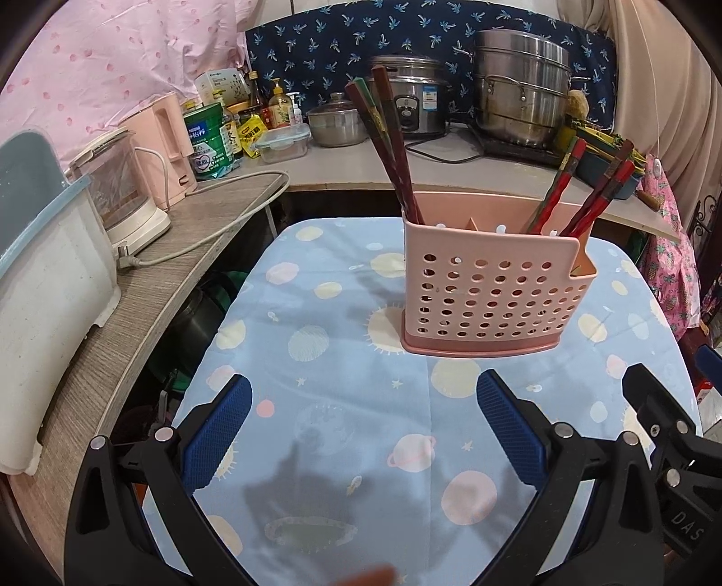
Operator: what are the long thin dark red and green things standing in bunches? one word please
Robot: chopsticks
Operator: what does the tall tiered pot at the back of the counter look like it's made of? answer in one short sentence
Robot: it looks like it's made of shiny stainless steel.
Operator: Looking at this photo, would you say point 144,396 is nearer to the camera than the pink holder at pixel 487,293? (Y/N)
Robot: N
Operator: I need to know which of point 164,135 and point 243,498 is farther from the camera.
Robot: Point 164,135
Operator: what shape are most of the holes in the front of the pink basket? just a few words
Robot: small rounded ovals
